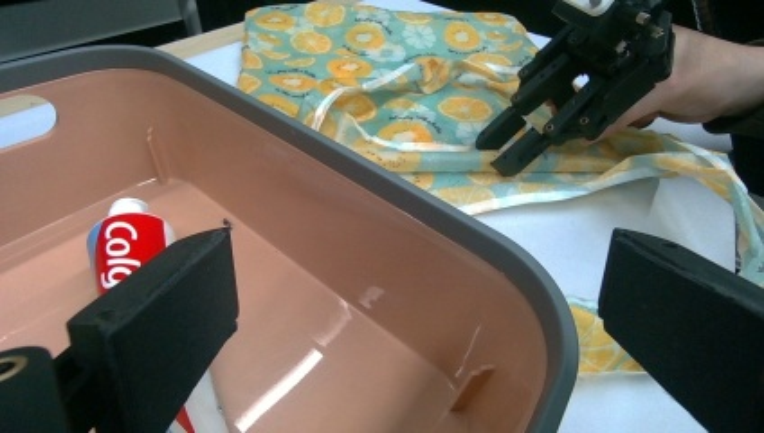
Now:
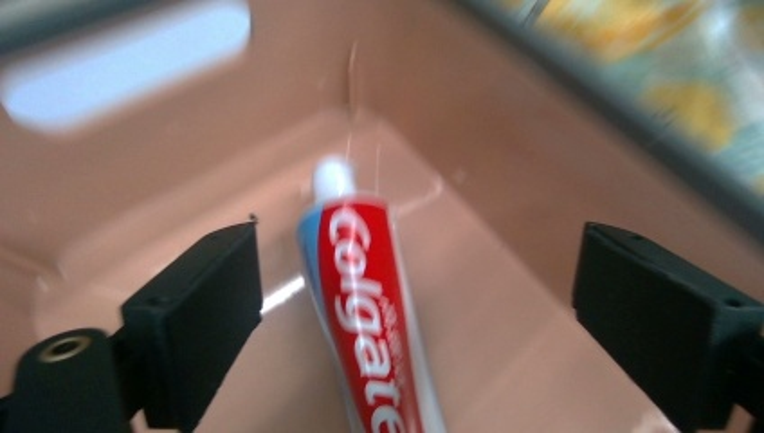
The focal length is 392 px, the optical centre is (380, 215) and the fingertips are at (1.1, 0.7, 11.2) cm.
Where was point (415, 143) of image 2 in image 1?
[211, 194]
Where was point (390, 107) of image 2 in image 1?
[190, 171]
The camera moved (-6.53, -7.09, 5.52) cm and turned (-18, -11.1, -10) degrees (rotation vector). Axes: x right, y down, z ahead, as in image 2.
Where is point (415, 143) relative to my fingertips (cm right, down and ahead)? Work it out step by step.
Same point in image 1: (211, 194)
Lens distortion: small
Without the rotation = (211, 194) rotated by (18, 11.1, 10) degrees = (303, 46)
Disparity in x = 303 − 415 = -112 px
Pixels from centre = 303 − 380 = -77 px
Depth = (focal length × move right − pixels from centre × move ahead) / disparity = (392 × (-6.53) − (-77) × 5.52) / (-112) = (-2559.76 − (-425.04)) / (-112) = -2134.72 / (-112) = 19.1 cm
Right of the camera = (x − centre x) × depth / focal length = (415 − 380) × 19.1 / 392 = 1.7 cm
Down from the camera = (y − centre y) × depth / focal length = (143 − 215) × 19.1 / 392 = -3.5 cm
Offset = (right, down, depth) − fingertips = (1.7, -3.5, 19.1) − (1.1, 0.7, 11.2) = (0.6, -4.2, 7.9) cm
Between the fingers? no
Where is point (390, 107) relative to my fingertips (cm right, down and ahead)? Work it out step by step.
Same point in image 1: (190, 171)
Lens distortion: small
Without the rotation = (190, 171) rotated by (18, 11.1, 10) degrees = (285, 18)
Disparity in x = 285 − 390 = -105 px
Pixels from centre = 285 − 380 = -95 px
Depth = (focal length × move right − pixels from centre × move ahead) / disparity = (392 × (-6.53) − (-95) × 5.52) / (-105) = (-2559.76 − (-524.4)) / (-105) = -2035.36 / (-105) = 19.4 cm
Right of the camera = (x − centre x) × depth / focal length = (390 − 380) × 19.4 / 392 = 0.5 cm
Down from the camera = (y − centre y) × depth / focal length = (107 − 215) × 19.4 / 392 = -5.3 cm
Offset = (right, down, depth) − fingertips = (0.5, -5.3, 19.4) − (1.1, 0.7, 11.2) = (-0.6, -6.0, 8.2) cm
Between the fingers? no
